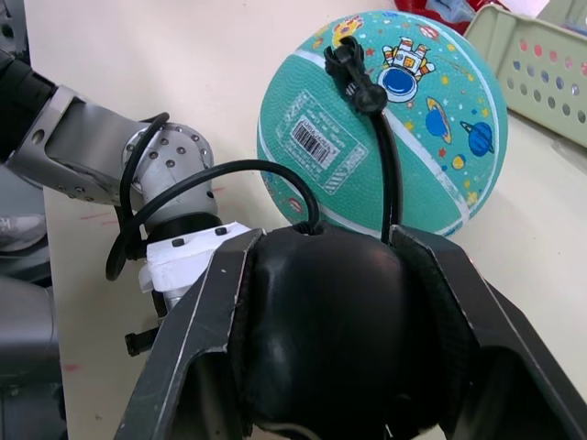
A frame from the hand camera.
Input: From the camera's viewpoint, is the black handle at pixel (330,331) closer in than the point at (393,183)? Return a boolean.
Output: True
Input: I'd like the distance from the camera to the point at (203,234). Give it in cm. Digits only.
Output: 20.4
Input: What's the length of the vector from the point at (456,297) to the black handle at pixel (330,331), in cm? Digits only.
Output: 2.3
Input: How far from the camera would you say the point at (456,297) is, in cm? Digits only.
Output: 6.3
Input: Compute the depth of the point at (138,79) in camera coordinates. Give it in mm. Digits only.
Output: 412
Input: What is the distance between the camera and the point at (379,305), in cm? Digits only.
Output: 6.8
